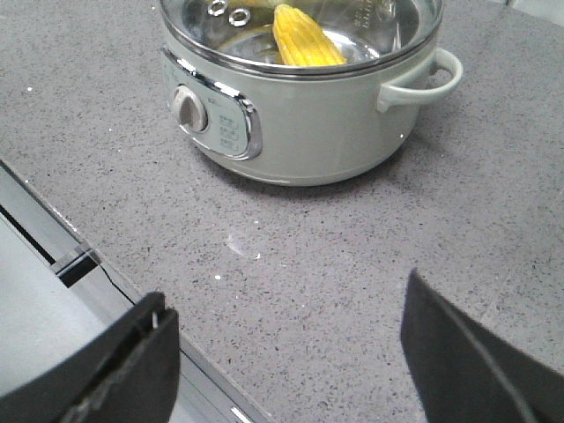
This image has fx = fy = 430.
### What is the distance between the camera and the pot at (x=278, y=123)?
Looks like 33.1 centimeters.

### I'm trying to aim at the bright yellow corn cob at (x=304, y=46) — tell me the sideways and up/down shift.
Jog 1.8 centimeters to the right and 6.4 centimeters up.

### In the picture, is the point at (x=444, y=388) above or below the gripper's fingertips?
In the picture, the point at (x=444, y=388) is below the gripper's fingertips.

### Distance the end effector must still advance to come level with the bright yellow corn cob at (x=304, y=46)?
33.1 centimeters ahead.

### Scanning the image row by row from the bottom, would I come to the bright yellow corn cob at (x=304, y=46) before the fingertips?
No.

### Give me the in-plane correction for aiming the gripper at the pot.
0.5 centimeters to the left and 1.0 centimeters up, then it's aligned.

